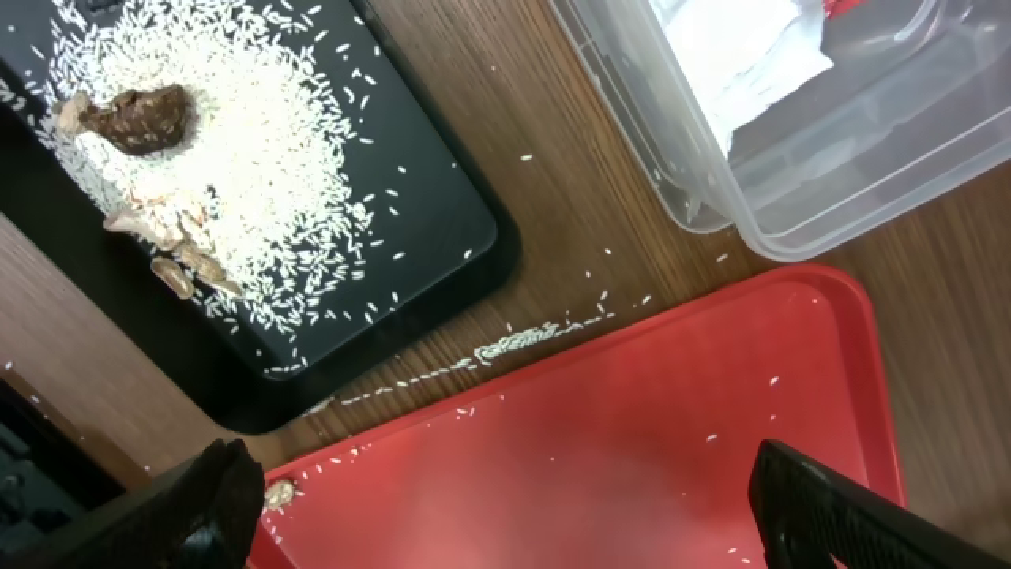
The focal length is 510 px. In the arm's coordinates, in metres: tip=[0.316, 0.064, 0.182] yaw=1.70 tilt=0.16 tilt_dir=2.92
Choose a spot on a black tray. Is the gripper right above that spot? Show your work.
Black tray: at (458, 220)
Going straight down, the gripper lands at: (486, 241)
Error right in the picture: about -0.015 m
Error up in the picture: about 0.012 m
Picture right, in the arm's axes = (cos(yaw), sin(yaw)) = (cos(1.70), sin(1.70)) = (-0.129, 0.992)
Picture up, in the arm's axes = (-sin(yaw), cos(yaw)) = (-0.992, -0.129)
Move = error right * picture right + error up * picture up = -0.015 * (-0.129, 0.992) + 0.012 * (-0.992, -0.129) = (-0.010, -0.016) m
Goal = tip + move = (0.316, 0.064) + (-0.010, -0.016) = (0.306, 0.048) m
Length of the move = sqrt((-0.010)^2 + (-0.016)^2) = 0.019 m
Lined up (within 0.02 m)? 0.019 < 0.02, so yes
